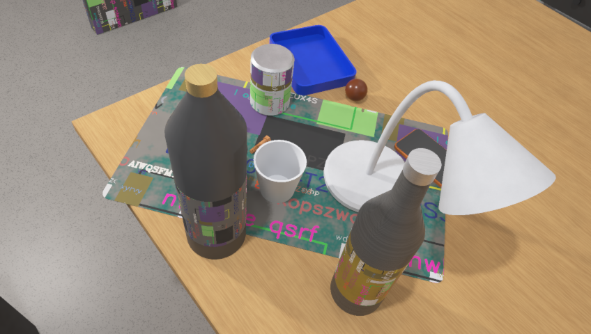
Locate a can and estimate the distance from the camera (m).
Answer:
(271, 78), 0.749 m

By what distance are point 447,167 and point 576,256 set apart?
35.5cm

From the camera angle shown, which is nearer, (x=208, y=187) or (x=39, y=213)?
(x=208, y=187)

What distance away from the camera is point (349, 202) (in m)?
0.707

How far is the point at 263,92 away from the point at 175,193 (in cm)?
22.8

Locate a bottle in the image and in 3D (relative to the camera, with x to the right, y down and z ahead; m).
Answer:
(384,238), at (0.091, 0.073, 0.460)

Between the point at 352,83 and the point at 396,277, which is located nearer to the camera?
the point at 396,277

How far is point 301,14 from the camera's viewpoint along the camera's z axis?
2.053m

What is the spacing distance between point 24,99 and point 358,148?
1366 mm

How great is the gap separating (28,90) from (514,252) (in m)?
1.652

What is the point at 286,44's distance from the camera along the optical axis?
3.106 ft

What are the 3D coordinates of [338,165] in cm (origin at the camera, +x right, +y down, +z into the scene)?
(7.1, -0.2, 74.6)

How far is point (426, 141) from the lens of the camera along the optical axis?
2.660 ft

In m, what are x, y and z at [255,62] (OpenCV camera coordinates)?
(-0.066, -0.173, 0.744)

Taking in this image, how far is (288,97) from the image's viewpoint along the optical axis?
31.95 inches

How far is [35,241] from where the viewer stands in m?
1.281

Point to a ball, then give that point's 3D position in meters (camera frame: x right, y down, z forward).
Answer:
(356, 90), at (0.114, -0.143, 0.836)

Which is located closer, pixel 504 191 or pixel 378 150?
pixel 504 191

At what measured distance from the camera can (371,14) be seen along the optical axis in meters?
1.047

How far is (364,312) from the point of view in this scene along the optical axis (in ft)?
1.992
